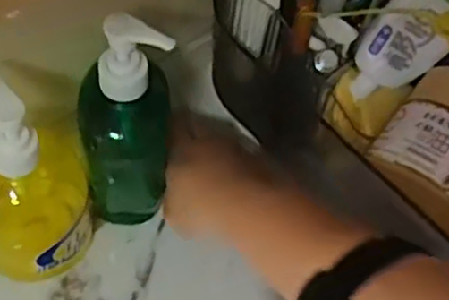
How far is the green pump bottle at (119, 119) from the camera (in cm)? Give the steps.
Opposite edges: (130, 14), (117, 223)
True span: about 14.0 cm
Span in pixels = sqrt((130 - 117)^2 + (223 - 14)^2) = 209 px
Focal length: about 710 px
Distance = focal length * true span / span in pixels = 710 * 14.0 / 209 = 47.6 cm
